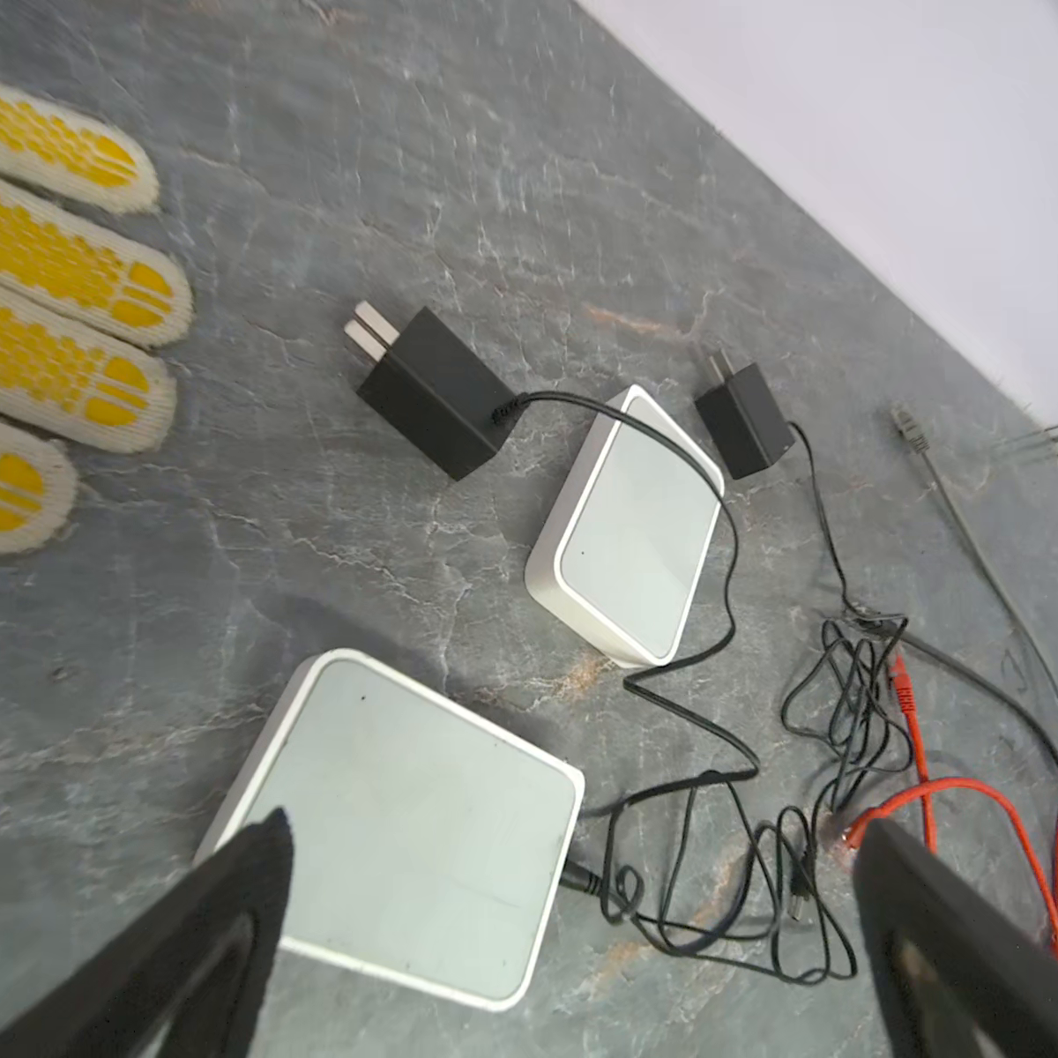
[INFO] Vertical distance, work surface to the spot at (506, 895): 1.9 cm
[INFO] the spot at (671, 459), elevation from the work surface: 2.2 cm
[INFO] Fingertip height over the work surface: 12.0 cm
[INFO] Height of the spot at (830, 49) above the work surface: 6.6 cm
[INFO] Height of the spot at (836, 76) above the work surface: 5.9 cm
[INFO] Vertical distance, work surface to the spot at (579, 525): 2.2 cm
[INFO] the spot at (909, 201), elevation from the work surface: 4.2 cm
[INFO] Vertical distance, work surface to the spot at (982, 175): 8.6 cm
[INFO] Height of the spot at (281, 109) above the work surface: 0.0 cm
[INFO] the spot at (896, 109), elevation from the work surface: 7.2 cm
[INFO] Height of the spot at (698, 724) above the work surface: 0.0 cm
